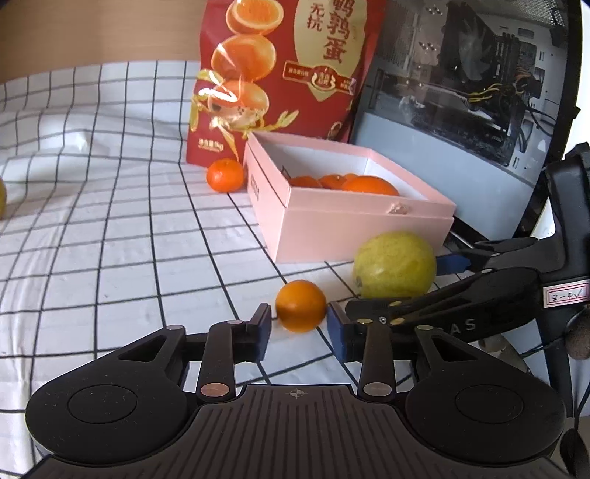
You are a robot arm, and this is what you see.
more remote of the pink box near (354, 232) and the small mandarin near (300, 306): the pink box
more remote of the checked cloth near (110, 239) and the red bag near (280, 73): the red bag
more remote of pixel (226, 371) and pixel (71, 203): pixel (71, 203)
more remote of pixel (101, 99) and pixel (219, 231): pixel (101, 99)
more remote of pixel (456, 186) and pixel (213, 368): pixel (456, 186)
camera range to pixel (143, 164): 34 centimetres
Distance (the pink box near (354, 232), the red bag near (280, 73)): 25 centimetres
